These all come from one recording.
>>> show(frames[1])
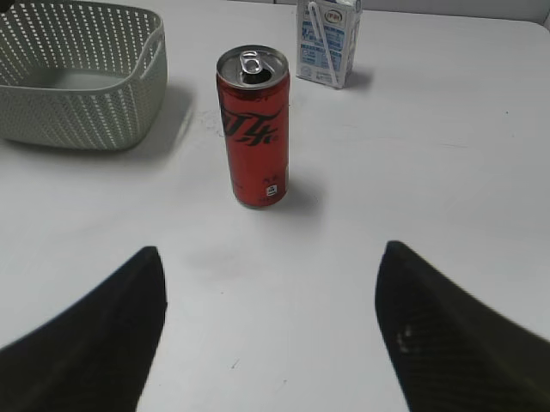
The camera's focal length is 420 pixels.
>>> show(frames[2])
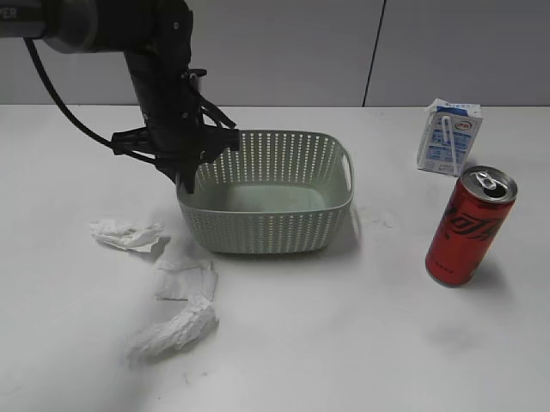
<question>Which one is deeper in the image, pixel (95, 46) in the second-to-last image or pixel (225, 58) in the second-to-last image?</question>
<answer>pixel (95, 46) in the second-to-last image</answer>
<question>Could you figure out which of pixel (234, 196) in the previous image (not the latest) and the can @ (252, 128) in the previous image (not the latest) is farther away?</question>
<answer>pixel (234, 196) in the previous image (not the latest)</answer>
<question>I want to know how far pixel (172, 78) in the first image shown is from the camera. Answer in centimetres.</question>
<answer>57.5</answer>
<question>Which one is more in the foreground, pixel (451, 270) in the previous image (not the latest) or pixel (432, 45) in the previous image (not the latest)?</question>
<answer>pixel (451, 270) in the previous image (not the latest)</answer>
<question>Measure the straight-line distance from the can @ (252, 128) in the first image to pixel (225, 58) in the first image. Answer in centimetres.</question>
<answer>5.7</answer>
